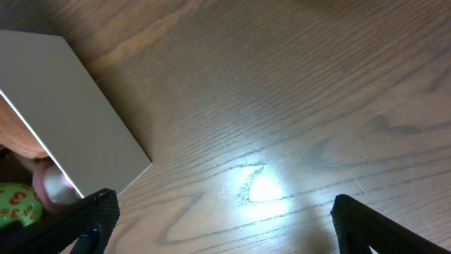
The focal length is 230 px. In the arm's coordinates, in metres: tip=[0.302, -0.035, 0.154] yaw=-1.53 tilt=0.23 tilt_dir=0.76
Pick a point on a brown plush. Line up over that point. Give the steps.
Brown plush: at (17, 140)
Spot straight below the gripper: (247, 119)
Error right in the image ≈ -0.216 m
Error up in the image ≈ -0.010 m
Image right, in the arm's axes = (cos(yaw), sin(yaw)) = (cos(-1.53), sin(-1.53)) = (0.041, -0.999)
Image up, in the arm's axes = (-sin(yaw), cos(yaw)) = (0.999, 0.041)
Move = error right × image right + error up × image up = -0.216 × (0.041, -0.999) + (-0.010) × (0.999, 0.041) = (-0.019, 0.215) m
Target = tip + move = (0.302, -0.035) + (-0.019, 0.215) = (0.283, 0.180) m
Distance to move = √((-0.019)² + 0.215²) = 0.216 m
Lined up already (within 0.02 m)? 0.216 ≥ 0.02, so no
